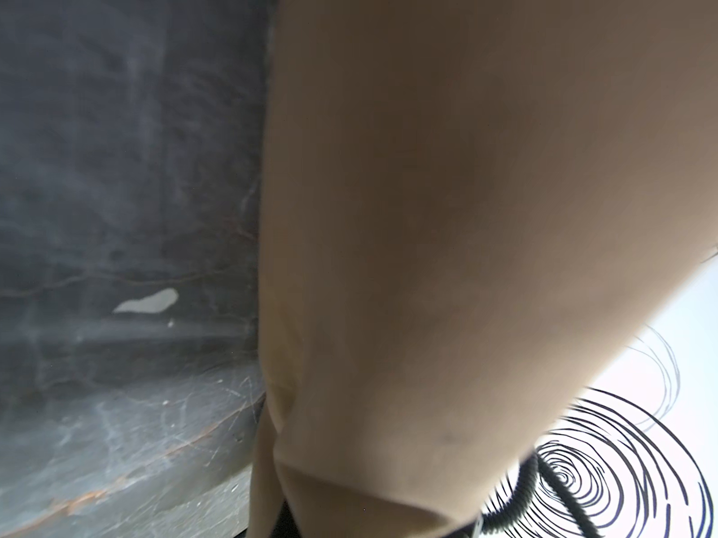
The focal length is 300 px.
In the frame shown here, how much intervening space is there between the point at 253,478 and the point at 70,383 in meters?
0.047

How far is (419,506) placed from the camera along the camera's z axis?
6.9 cm

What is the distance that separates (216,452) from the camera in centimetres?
11.8

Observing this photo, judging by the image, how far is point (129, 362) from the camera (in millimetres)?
62

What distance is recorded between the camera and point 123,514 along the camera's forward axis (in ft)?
0.311

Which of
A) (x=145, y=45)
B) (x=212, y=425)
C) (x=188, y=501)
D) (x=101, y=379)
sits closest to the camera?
(x=145, y=45)

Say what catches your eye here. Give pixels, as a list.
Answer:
- tan skirt (459,210)

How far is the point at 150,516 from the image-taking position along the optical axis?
0.109 metres

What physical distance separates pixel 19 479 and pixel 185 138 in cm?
8.0

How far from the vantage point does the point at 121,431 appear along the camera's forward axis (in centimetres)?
7.2

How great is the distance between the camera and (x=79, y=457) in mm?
67

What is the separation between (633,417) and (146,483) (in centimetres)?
64.9

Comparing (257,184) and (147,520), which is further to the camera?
(147,520)

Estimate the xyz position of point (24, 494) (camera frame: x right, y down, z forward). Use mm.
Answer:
(-78, 49, 62)

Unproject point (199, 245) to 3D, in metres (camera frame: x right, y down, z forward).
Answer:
(-0.033, -0.005, 0.059)

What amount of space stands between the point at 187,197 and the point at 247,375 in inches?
2.69

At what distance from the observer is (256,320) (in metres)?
0.086

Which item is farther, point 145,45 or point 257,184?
point 257,184
